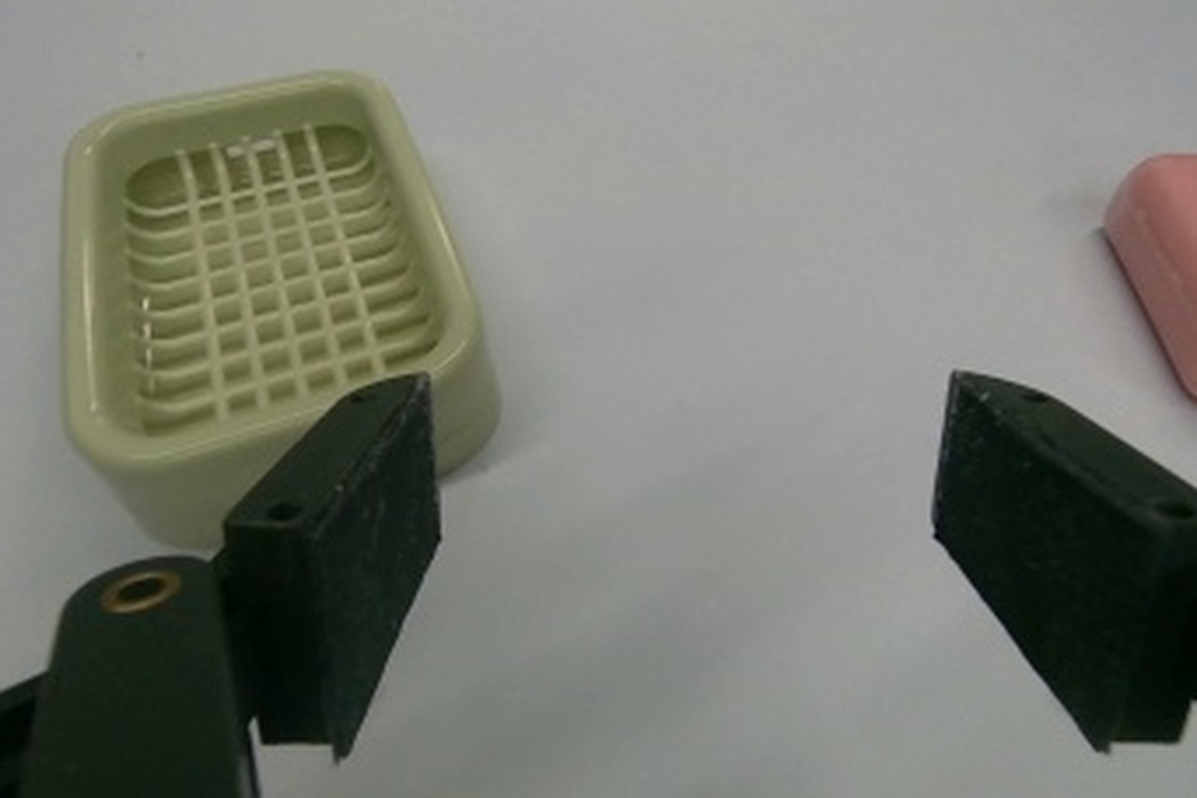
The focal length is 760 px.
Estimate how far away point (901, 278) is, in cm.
22.3
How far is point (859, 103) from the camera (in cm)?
27.6
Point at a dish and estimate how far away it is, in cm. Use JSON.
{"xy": [271, 288], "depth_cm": 18.9}
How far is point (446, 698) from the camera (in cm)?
14.9
